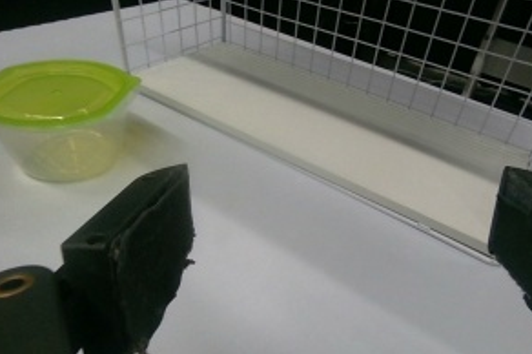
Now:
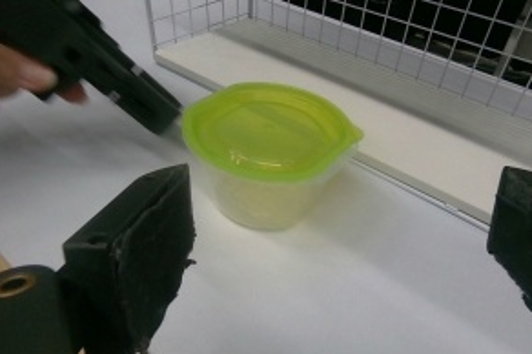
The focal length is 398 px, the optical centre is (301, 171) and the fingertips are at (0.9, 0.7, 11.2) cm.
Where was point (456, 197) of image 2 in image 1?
[427, 216]
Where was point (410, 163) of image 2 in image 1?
[383, 183]
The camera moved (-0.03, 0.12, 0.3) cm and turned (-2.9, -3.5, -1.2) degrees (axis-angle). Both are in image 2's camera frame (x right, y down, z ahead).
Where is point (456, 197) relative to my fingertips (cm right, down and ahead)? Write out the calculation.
Same point in image 1: (427, 216)
Lens distortion: small
Corrected for the turn = (427, 216) rotated by (2.9, 3.5, 1.2) degrees = (453, 199)
Shift in x = 453 - 456 = -3 px, too small to triangulate
Depth ≈ 29.0 cm
Right of the camera = (x - centre x) · depth / focal length = (456 - 301) · 29.0 / 398 = 11.3 cm
Down from the camera = (y - centre y) · depth / focal length = (197 - 171) · 29.0 / 398 = 1.9 cm
Offset = (right, down, depth) - fingertips = (11.3, 1.9, 29.0) - (0.9, 0.7, 11.2) = (10.4, 1.2, 17.8) cm
Between the fingers? no
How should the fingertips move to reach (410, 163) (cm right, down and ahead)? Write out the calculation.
Same point in image 1: (383, 183)
Lens distortion: small
Corrected for the turn = (383, 183) rotated by (2.9, 3.5, 1.2) degrees = (409, 165)
Shift in y = 165 - 163 = 2 px, too small to triangulate
Depth ≈ 31.6 cm
Right of the camera = (x - centre x) · depth / focal length = (410 - 301) · 31.6 / 398 = 8.7 cm
Down from the camera = (y - centre y) · depth / focal length = (163 - 171) · 31.6 / 398 = -0.6 cm
Offset = (right, down, depth) - fingertips = (8.7, -0.6, 31.6) - (0.9, 0.7, 11.2) = (7.8, -1.3, 20.4) cm
Between the fingers? no
